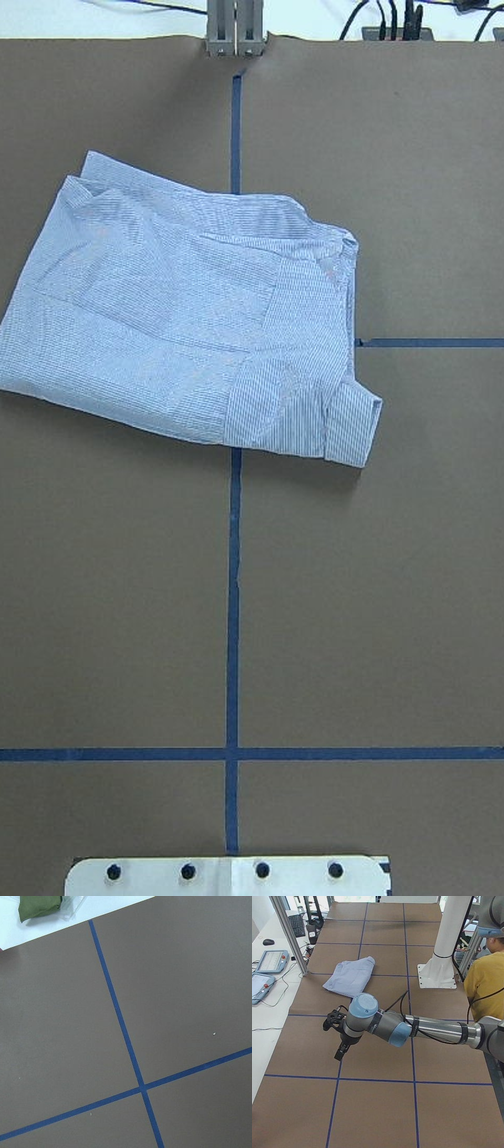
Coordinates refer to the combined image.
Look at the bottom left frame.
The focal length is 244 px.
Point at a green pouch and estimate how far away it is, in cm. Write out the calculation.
Pixel: (40, 906)
Edges: (18, 909), (60, 909)
Apparent size = 60 - 18 = 42 px
Real size ≈ 12.2 cm
Distance = focal length · real size / apparent size = 244 · 12.2 / 42 = 70.9 cm
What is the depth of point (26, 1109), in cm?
44.4
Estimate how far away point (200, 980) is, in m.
0.486
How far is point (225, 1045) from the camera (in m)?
0.440
